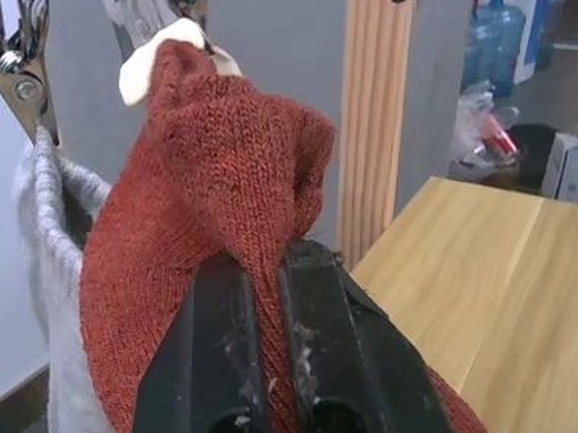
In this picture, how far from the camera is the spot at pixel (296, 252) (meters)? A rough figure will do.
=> Somewhere near 0.09m.
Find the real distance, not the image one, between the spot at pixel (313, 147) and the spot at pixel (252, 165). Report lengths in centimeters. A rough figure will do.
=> Approximately 2cm.
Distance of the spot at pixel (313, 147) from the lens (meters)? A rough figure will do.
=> Approximately 0.11m.
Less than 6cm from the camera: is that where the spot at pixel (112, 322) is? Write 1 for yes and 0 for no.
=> 0
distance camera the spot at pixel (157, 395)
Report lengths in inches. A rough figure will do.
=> About 3in from the camera.
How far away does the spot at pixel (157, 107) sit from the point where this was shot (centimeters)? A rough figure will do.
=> Around 10cm.
